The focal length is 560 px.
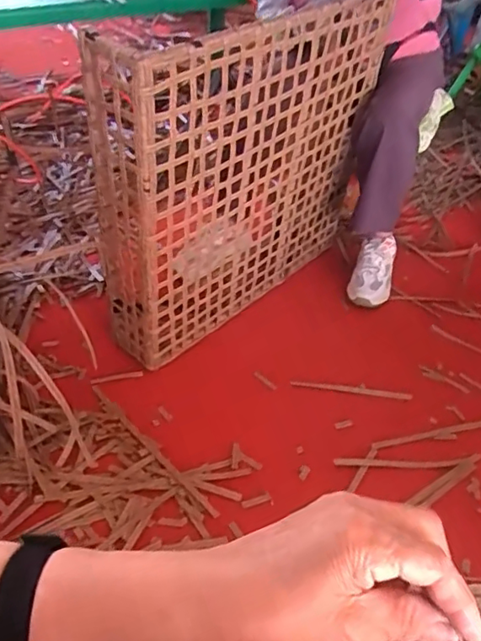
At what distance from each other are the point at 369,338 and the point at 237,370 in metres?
0.316

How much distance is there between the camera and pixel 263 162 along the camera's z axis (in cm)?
100.0

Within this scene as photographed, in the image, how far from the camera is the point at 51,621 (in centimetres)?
27.6

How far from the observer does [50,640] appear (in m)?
0.275

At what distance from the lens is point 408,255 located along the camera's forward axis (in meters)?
1.440

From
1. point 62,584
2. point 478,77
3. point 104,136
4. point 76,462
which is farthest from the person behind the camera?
point 478,77

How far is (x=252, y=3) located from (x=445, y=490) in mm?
1184

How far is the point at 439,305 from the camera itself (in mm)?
1339

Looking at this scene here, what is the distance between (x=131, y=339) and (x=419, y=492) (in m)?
0.622

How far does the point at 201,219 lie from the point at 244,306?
0.328 metres

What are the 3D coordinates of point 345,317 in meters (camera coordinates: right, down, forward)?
(0.239, -0.008, 1.263)

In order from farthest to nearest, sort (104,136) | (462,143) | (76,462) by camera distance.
(462,143) > (76,462) > (104,136)

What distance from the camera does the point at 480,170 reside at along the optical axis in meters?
1.776

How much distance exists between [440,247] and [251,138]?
761 mm

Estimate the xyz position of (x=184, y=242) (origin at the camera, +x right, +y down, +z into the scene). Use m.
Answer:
(-0.096, -0.134, 0.949)

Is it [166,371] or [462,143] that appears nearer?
[166,371]

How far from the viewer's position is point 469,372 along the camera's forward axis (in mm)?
1213

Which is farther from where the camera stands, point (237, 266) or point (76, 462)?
point (237, 266)

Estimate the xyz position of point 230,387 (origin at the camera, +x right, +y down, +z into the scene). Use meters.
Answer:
(-0.020, 0.134, 1.111)

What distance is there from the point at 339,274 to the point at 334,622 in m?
1.127

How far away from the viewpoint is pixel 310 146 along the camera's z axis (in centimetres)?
109.1

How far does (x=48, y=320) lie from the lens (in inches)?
45.60

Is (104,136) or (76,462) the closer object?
(104,136)
